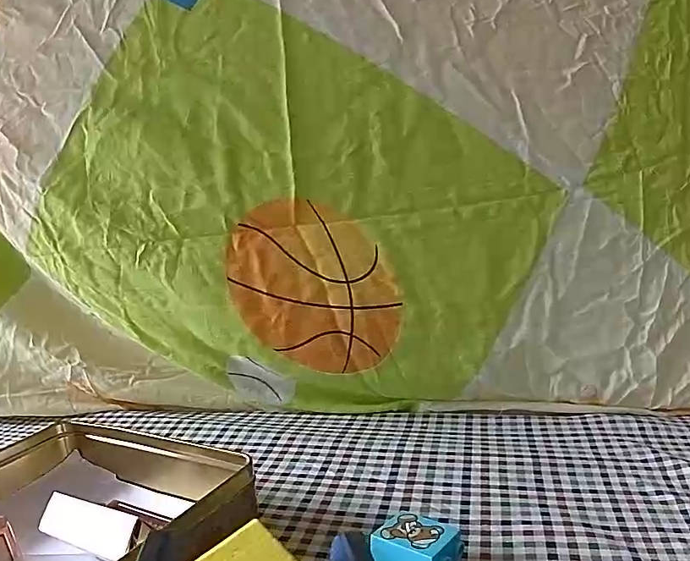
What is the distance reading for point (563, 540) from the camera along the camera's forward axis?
0.874 ft

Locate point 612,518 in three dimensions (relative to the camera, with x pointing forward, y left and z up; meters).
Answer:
(0.287, -0.185, -0.141)

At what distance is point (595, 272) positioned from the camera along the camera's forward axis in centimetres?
43.3

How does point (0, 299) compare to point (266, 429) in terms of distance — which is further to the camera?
point (0, 299)

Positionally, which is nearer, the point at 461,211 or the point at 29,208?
the point at 461,211

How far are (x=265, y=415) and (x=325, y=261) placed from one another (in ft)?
0.564

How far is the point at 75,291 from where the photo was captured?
1.634 ft

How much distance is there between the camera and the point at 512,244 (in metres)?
0.439

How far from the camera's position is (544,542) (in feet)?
0.875

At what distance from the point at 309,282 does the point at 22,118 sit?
35.4 cm

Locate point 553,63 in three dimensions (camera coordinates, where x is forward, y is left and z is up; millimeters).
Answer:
(418, -192, 205)

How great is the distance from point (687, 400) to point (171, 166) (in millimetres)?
539

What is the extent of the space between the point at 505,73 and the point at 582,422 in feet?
1.036

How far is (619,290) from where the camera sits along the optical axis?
1.413ft

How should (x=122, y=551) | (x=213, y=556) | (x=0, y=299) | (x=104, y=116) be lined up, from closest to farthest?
(x=213, y=556) < (x=122, y=551) < (x=104, y=116) < (x=0, y=299)

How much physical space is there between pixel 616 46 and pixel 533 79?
10.1 cm

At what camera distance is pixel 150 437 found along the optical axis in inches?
13.11

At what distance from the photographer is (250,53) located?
0.441 m

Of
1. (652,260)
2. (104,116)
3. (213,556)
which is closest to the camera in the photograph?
(213,556)

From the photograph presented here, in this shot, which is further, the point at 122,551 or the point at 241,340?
the point at 241,340

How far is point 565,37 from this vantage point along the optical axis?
16.31 inches

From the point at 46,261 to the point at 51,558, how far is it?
366 mm

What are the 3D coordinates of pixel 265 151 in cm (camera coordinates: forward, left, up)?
(44.9, 6.6, 11.6)
